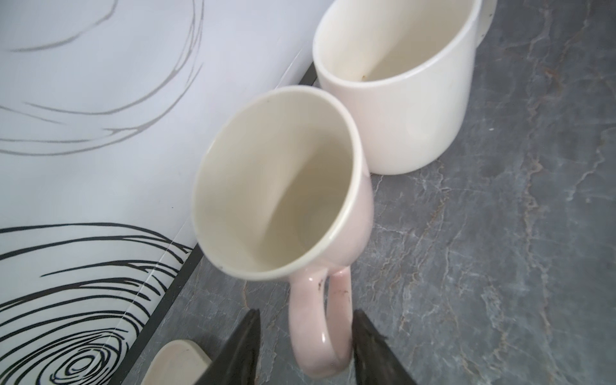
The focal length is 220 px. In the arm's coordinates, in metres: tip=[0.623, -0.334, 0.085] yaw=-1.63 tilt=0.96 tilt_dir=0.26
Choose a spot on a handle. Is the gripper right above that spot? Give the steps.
Handle: at (330, 353)
Going straight down, the gripper lands at: (345, 311)
Offset right in the image ~ 0.018 m, after correcting for the viewing angle (in raw pixels, the point is left of the landing spot)
Offset up in the image ~ -0.007 m
Image right, in the arm's axes = (cos(yaw), sin(yaw)) = (cos(-1.63), sin(-1.63)) = (-0.059, -0.998)
Image up, in the arm's axes = (-sin(yaw), cos(yaw)) = (0.998, -0.059)
Move = offset right * image right + offset up * image up = 0.018 * (-0.059, -0.998) + (-0.007) * (0.998, -0.059) = (-0.008, -0.018) m
New position = tip + move = (0.623, -0.334) + (-0.008, -0.018) = (0.615, -0.352) m
Length of the move = sqrt((-0.008)**2 + (-0.018)**2) = 0.01970 m
Lined up (within 0.02 m)? 0.01970 < 0.02, so yes
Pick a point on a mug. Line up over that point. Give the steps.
Mug: at (398, 91)
Going straight down, the gripper lands at: (345, 311)
Offset right in the image ~ 0.055 m
Offset up in the image ~ 0.088 m
Image right, in the arm's axes = (cos(yaw), sin(yaw)) = (cos(-1.63), sin(-1.63)) = (-0.059, -0.998)
Image up, in the arm's axes = (-sin(yaw), cos(yaw)) = (0.998, -0.059)
Move = offset right * image right + offset up * image up = 0.055 * (-0.059, -0.998) + 0.088 * (0.998, -0.059) = (0.085, -0.060) m
New position = tip + move = (0.623, -0.334) + (0.085, -0.060) = (0.708, -0.394) m
Length of the move = sqrt(0.085**2 + (-0.060)**2) = 0.104 m
Lined up before the move (within 0.02 m)? 0.104 >= 0.02, so no
